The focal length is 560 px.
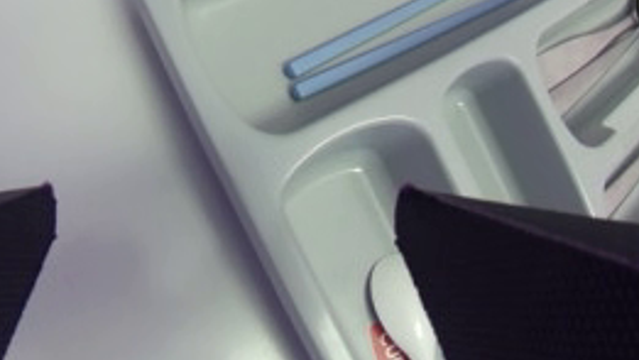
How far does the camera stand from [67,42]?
193mm

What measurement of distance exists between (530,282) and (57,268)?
16.0 centimetres

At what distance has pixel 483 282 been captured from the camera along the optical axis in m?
0.090

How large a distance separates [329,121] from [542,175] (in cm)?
9.8

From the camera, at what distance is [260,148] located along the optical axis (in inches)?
7.02

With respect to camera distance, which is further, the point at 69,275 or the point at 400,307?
the point at 400,307

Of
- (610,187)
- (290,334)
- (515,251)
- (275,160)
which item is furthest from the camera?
(610,187)

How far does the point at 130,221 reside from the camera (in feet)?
0.630

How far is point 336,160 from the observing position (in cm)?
21.2

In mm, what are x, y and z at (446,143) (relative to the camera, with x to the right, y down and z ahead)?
(45, -12, 192)

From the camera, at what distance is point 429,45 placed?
0.244 m

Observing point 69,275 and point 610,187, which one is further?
point 610,187

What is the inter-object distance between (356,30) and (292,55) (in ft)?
0.101

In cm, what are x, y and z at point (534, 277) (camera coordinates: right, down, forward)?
(3.1, 1.5, 7.6)

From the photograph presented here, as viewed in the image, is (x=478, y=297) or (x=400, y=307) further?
(x=400, y=307)

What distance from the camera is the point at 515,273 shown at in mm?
81

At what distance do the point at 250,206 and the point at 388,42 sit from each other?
103mm

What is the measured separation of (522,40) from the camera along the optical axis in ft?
0.682

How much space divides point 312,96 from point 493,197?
89 mm

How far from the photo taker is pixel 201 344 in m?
0.195

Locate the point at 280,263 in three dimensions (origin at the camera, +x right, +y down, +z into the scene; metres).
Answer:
(-0.012, 0.027, 0.178)

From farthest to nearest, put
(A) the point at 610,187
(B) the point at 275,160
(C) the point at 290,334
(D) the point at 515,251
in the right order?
1. (A) the point at 610,187
2. (C) the point at 290,334
3. (B) the point at 275,160
4. (D) the point at 515,251

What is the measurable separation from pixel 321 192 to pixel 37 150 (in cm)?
10.7
